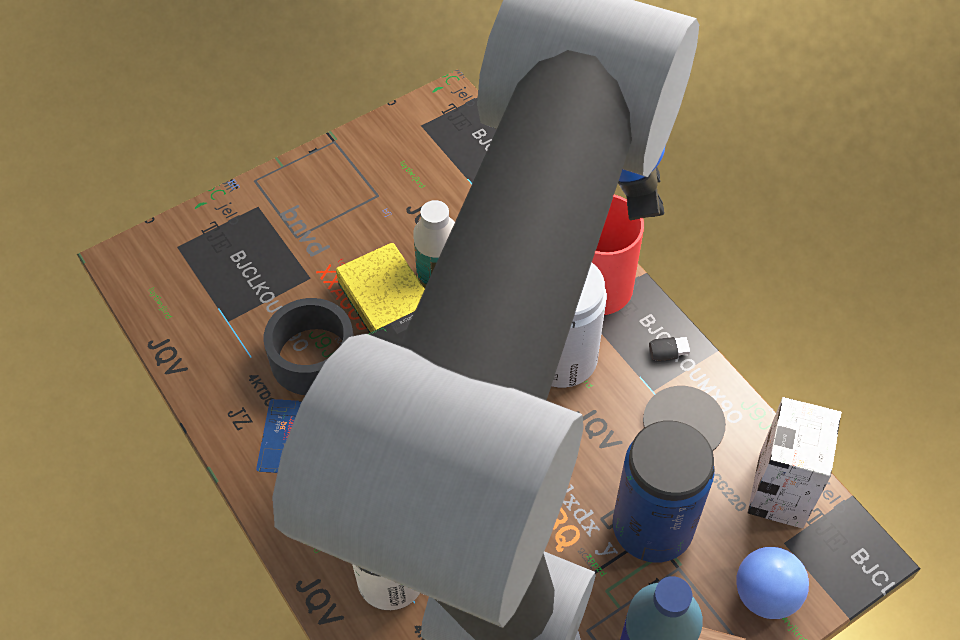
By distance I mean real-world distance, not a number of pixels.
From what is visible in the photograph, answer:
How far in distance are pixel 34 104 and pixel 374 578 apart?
6.792 ft

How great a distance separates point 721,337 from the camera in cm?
241.2

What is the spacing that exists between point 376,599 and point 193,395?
320 mm

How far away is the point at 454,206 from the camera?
143.0 cm

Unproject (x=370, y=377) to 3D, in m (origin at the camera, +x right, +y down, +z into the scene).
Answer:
(-0.050, 0.026, 0.543)

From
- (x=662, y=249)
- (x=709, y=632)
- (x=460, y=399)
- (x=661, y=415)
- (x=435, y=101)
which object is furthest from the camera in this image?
(x=662, y=249)

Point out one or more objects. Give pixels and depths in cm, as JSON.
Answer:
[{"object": "ball", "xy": [772, 583], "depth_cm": 110.2}]

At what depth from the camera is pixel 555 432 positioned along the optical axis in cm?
53.2

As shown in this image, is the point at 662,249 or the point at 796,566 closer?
the point at 796,566

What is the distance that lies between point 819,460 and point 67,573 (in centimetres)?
151.3

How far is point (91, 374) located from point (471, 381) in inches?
77.80

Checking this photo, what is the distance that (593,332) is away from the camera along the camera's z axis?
121.4 centimetres

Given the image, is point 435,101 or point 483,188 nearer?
point 483,188

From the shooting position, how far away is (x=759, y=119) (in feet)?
8.976

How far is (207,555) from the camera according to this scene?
2163 mm

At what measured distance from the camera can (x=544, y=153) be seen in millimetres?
670

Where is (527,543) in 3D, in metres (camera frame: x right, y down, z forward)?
(0.021, 0.100, 0.535)

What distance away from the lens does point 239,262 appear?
4.551 ft
